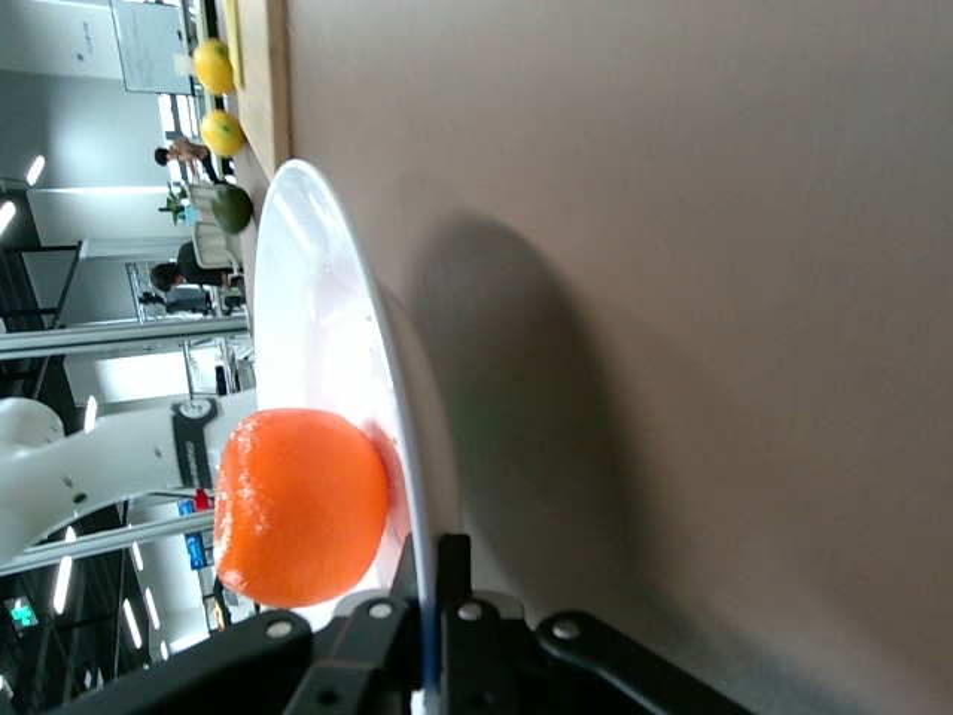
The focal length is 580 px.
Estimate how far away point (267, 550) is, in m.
0.202
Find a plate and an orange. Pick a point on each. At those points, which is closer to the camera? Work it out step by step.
Plate: pixel (338, 349), depth ≈ 26.2 cm
Orange: pixel (303, 477), depth ≈ 21.0 cm
Depths: 21.0 < 26.2
Answer: orange
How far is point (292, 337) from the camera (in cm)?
28.3
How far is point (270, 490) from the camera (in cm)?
20.5
